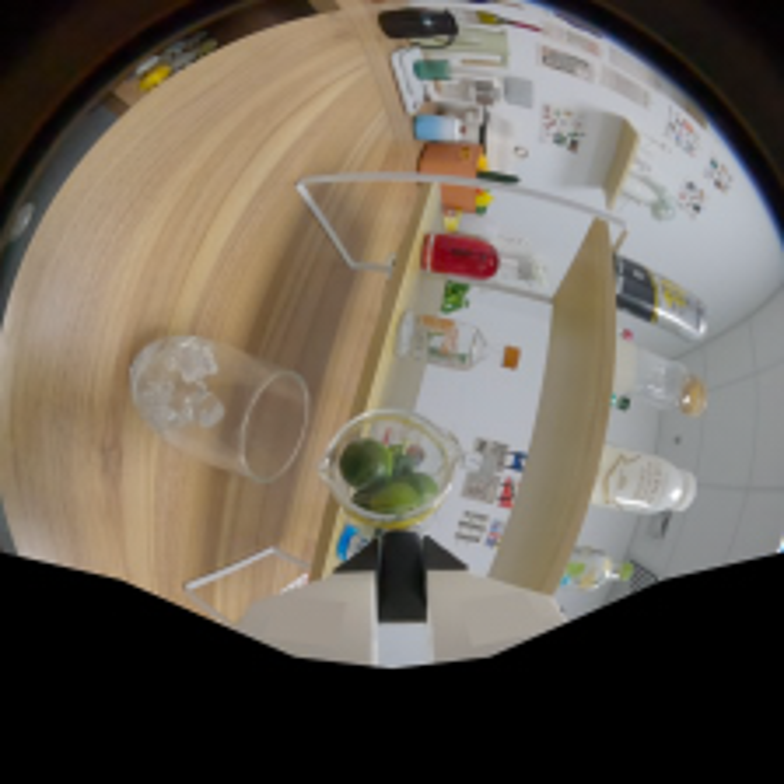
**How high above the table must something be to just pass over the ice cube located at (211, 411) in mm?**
120 millimeters

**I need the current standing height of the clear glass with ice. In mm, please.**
135 millimeters

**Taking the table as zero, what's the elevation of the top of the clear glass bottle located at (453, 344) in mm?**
236 millimeters

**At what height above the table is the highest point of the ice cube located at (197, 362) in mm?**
101 millimeters

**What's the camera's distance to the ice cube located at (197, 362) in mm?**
140 millimeters

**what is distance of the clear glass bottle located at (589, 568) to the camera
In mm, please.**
175 millimeters

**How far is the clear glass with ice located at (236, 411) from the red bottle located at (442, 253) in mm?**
211 millimeters

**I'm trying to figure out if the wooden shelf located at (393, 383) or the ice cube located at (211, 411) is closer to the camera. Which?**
the ice cube

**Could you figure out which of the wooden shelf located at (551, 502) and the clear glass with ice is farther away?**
the wooden shelf

